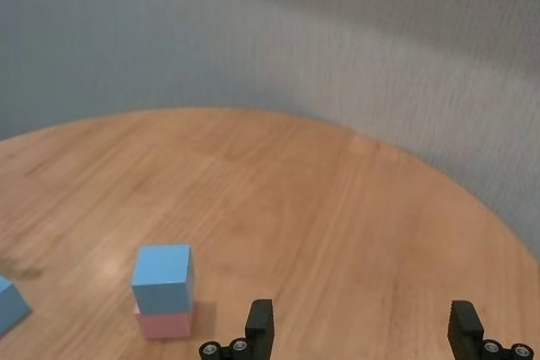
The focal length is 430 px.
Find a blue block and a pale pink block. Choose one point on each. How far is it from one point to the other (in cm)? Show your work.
Blue block: at (164, 277), depth ≈ 24.7 cm
Pale pink block: at (154, 326), depth ≈ 27.2 cm
Gap across the image ≈ 3.9 cm
Depth gap = 27.2 - 24.7 = 2.5 cm
Total distance = √(gap across the image² + depth gap²) = √(3.9² + 2.5²) = 4.6 cm
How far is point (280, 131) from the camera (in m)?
0.487
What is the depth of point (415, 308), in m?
0.317
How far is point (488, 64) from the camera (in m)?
0.385
